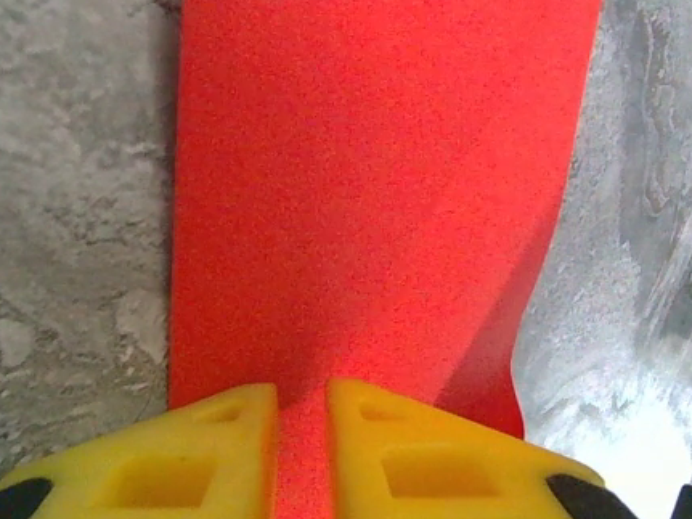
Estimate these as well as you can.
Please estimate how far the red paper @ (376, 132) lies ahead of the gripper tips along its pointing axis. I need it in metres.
approx. 0.013 m
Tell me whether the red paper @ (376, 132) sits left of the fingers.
no
